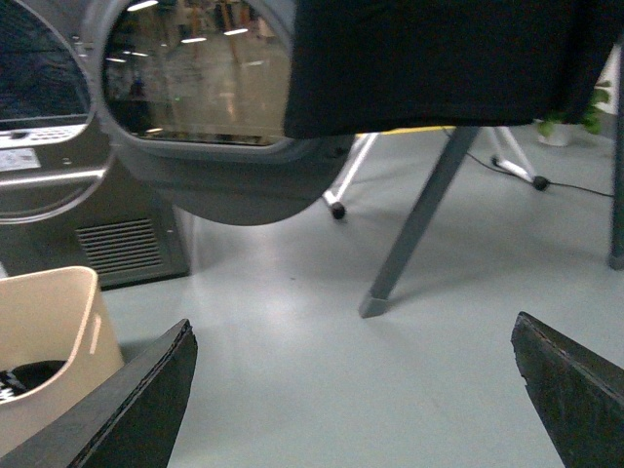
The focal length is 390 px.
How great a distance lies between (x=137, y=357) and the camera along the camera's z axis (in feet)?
0.260

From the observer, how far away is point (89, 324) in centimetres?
62.5

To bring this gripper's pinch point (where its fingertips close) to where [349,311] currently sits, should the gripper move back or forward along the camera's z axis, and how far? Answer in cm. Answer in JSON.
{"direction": "forward", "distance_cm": 78.6}

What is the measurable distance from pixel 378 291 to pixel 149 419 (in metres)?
0.813

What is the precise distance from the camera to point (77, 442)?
2.40 inches

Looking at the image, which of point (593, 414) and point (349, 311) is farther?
point (349, 311)

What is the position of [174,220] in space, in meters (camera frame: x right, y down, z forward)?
(-0.337, -0.044, 0.946)

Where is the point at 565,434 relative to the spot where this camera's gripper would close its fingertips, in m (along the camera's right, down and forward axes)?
(0.046, 0.019, -0.019)

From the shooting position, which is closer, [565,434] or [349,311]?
[565,434]

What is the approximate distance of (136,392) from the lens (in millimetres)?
73

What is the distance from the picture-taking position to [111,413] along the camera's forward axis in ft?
0.218

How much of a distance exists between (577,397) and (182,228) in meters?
1.000

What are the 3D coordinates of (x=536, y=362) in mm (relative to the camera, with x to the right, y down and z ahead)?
(52, 29, 89)

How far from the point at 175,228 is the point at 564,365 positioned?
95.9 centimetres

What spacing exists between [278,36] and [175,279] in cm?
67.6

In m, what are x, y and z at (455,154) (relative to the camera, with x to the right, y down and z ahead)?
(0.258, -0.152, 0.696)

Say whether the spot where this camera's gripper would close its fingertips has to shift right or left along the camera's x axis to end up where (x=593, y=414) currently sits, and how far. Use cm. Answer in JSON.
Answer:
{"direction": "right", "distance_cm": 4.6}

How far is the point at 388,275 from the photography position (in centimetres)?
85.3

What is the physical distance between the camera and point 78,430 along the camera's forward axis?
64mm

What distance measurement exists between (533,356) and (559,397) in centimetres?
1.0

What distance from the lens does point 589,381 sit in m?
0.074

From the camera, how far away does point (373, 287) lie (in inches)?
34.18

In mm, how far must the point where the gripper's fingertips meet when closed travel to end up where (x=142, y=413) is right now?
50
